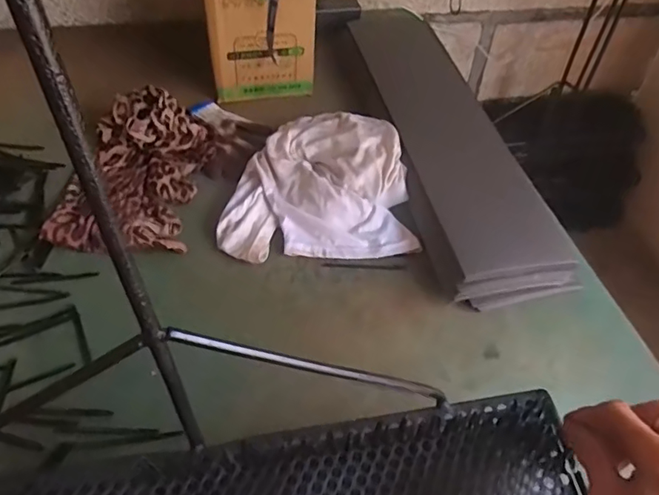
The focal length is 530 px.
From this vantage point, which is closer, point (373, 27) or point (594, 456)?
point (594, 456)

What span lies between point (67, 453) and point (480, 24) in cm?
116.5

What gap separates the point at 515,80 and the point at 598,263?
0.656 m

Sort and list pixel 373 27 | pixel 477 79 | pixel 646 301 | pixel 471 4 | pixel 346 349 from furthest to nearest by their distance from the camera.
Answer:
1. pixel 646 301
2. pixel 477 79
3. pixel 471 4
4. pixel 373 27
5. pixel 346 349

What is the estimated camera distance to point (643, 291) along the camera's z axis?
1.538 m

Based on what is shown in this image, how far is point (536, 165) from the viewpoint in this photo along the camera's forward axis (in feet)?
4.342

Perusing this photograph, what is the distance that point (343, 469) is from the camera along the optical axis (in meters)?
0.417

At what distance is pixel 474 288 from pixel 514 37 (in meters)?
0.884

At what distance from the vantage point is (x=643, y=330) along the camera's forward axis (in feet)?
4.805

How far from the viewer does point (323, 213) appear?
0.684 meters

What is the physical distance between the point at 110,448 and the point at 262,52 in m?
0.592

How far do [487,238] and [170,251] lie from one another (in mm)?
447

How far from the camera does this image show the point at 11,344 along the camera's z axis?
0.575m

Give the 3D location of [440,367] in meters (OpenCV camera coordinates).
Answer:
(0.121, 0.132, 0.581)

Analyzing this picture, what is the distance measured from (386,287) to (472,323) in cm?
10.8

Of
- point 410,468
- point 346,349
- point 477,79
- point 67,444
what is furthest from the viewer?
point 477,79

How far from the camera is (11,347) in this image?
0.572 m

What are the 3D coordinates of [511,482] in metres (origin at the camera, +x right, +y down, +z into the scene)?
(0.144, 0.186, 0.419)

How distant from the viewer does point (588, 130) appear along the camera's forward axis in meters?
1.253

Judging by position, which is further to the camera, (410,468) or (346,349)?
(346,349)

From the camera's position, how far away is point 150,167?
0.722 metres

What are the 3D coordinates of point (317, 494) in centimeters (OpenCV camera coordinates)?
(-0.9, 18.8, 40.4)

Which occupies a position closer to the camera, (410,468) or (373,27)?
(410,468)
